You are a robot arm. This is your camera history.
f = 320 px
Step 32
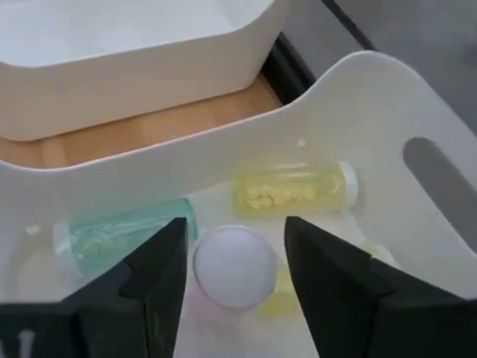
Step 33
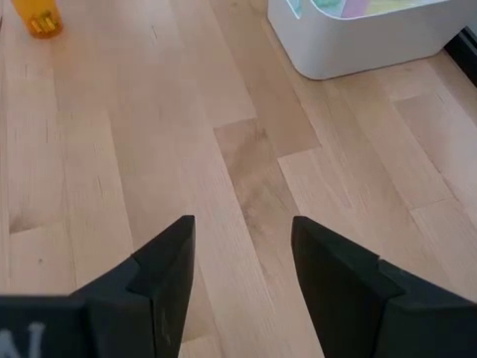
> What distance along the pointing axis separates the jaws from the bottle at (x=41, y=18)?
~28.5cm
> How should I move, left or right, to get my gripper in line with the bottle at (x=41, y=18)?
left
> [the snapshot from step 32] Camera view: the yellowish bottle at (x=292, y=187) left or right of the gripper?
right
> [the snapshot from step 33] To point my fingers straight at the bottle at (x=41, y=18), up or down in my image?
up
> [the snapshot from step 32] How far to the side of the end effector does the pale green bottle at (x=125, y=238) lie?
left: 5.3cm
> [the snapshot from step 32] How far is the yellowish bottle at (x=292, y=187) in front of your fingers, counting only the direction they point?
~7.1cm
